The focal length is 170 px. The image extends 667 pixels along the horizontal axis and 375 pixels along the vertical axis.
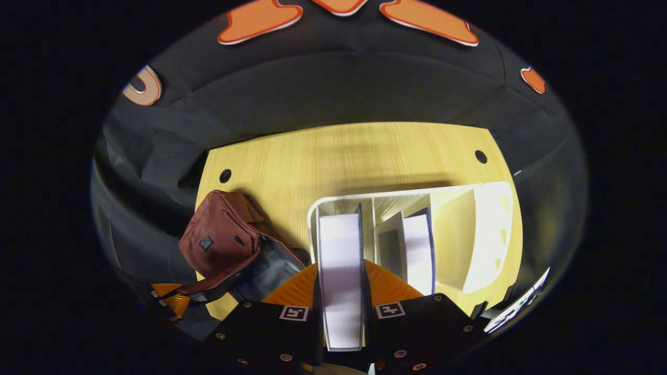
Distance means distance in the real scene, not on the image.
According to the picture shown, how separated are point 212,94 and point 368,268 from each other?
0.397 meters

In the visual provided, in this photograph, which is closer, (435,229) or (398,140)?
(435,229)

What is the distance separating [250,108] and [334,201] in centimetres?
30.2

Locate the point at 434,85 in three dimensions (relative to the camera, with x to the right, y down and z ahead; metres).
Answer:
(0.199, -0.243, 0.221)

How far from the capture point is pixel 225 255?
300 mm

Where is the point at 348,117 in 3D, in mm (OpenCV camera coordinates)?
(35, -217, 391)

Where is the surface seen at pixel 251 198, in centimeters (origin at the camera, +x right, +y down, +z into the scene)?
(-23.0, 1.9, 42.5)

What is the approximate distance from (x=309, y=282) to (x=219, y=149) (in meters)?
0.630

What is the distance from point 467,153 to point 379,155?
0.307 metres

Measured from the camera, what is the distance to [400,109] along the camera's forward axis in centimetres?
34.1

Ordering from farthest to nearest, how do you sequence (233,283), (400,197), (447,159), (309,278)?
(447,159), (233,283), (400,197), (309,278)

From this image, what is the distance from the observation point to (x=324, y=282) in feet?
0.365

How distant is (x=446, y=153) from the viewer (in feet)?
1.318

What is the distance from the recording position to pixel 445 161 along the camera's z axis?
39.5 centimetres

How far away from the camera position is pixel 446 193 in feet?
0.661

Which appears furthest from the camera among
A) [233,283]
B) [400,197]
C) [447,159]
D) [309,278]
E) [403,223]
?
[447,159]

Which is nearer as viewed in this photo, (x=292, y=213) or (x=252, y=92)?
(x=252, y=92)

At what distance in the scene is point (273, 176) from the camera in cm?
43.9

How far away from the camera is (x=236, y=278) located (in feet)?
0.900

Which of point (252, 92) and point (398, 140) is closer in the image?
point (252, 92)

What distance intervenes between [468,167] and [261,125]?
610 mm

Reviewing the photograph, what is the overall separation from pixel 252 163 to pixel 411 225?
1.579 ft

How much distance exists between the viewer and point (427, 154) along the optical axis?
0.408 metres
